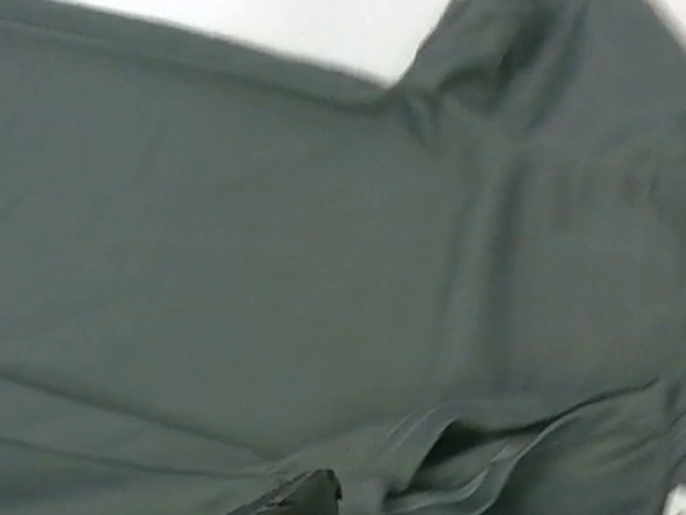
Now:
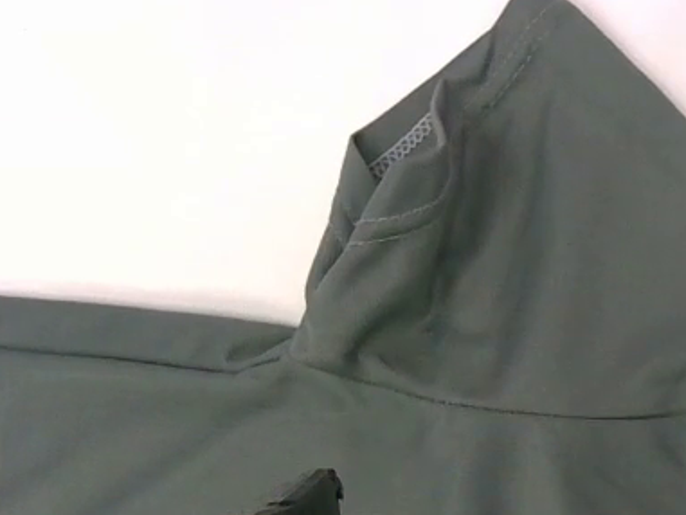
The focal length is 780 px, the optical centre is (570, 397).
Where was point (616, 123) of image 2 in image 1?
[575, 205]
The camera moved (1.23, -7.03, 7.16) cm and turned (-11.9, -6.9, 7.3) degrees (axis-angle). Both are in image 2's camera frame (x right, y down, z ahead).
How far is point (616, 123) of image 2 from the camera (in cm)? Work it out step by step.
Match in image 1: (575, 205)
Lens distortion: small
With the camera's turn undone = (575, 205) rotated by (11.9, 6.9, -7.3) degrees = (636, 14)
Disparity in y = 14 − 123 = -109 px
Pixels from centre = 14 − 397 = -383 px
Depth = (focal length × move down − pixels from centre × move ahead) ÷ disparity = (780 × (-7.03) − (-383) × 7.16) ÷ (-109) = (-5483.4 − (-2742.28)) ÷ (-109) = -2741.12 ÷ (-109) = 25.1 cm
